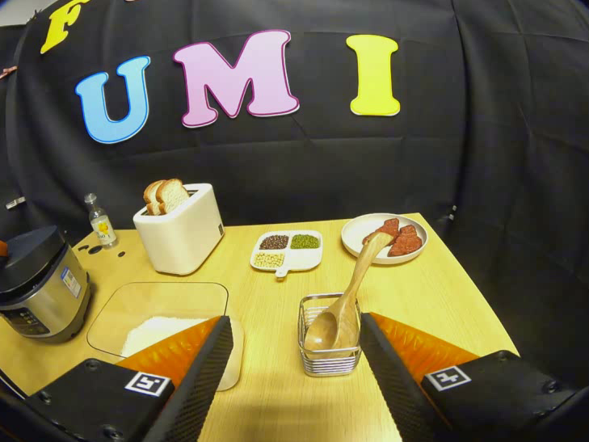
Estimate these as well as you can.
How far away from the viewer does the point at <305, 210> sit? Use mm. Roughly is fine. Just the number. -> 819
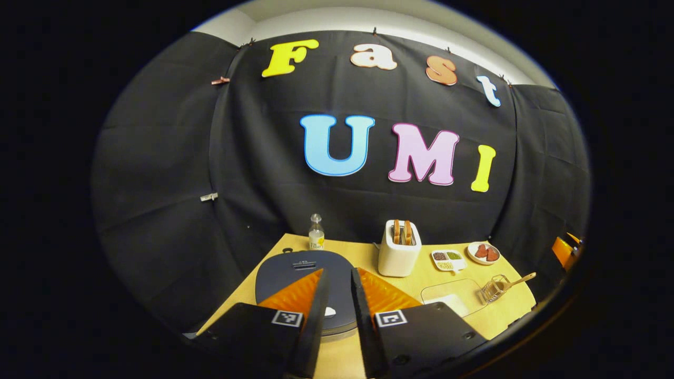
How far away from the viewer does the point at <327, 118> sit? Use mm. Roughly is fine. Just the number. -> 699
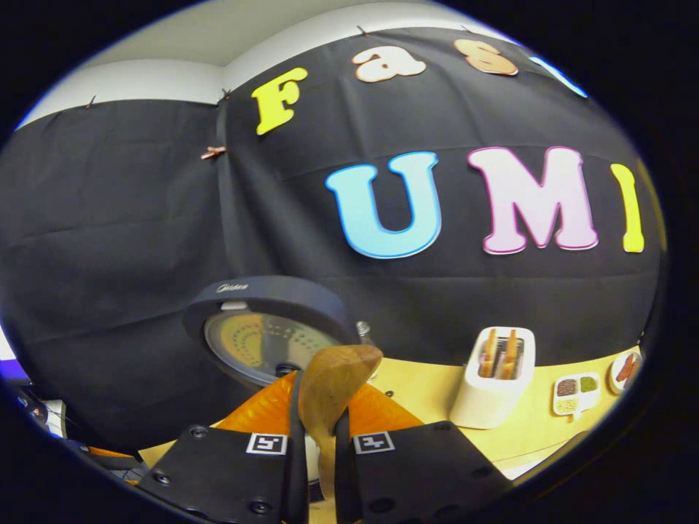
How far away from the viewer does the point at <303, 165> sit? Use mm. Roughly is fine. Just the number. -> 695
